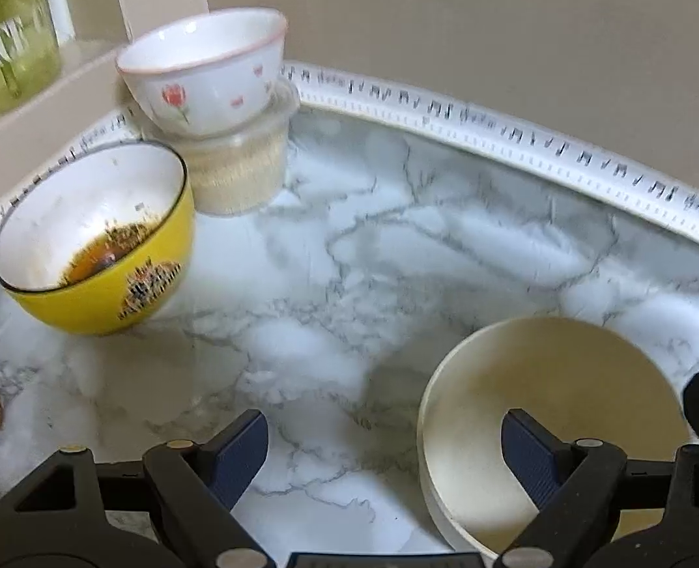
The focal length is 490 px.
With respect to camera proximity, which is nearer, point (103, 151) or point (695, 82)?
point (695, 82)

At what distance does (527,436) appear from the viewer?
0.376 ft

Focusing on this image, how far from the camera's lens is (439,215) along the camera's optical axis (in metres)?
0.33

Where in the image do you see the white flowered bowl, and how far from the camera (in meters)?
(205,71), 0.247 meters

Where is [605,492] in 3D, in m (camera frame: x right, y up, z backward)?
(0.045, -0.037, -0.073)

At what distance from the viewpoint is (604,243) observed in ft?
0.93

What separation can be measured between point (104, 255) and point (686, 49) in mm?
376

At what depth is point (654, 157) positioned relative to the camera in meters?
0.24

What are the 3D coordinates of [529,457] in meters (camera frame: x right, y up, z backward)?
(0.045, -0.044, -0.113)

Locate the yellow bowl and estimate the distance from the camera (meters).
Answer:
[94, 238], 0.313 meters

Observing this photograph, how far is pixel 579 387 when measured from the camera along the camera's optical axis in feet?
0.66

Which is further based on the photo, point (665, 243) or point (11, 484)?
point (665, 243)

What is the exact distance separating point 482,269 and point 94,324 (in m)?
0.23

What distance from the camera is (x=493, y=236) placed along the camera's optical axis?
317mm

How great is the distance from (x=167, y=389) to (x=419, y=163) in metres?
0.22

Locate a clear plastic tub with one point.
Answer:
(241,166)

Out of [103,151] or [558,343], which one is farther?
[103,151]

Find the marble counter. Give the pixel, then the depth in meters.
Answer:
(365, 258), 0.311 meters

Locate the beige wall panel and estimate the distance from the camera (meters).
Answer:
[520,11], 0.229 meters

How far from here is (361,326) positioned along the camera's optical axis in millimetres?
276

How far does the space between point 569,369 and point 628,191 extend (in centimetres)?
12.8

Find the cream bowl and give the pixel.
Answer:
(546, 421)

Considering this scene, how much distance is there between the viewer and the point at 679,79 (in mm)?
198
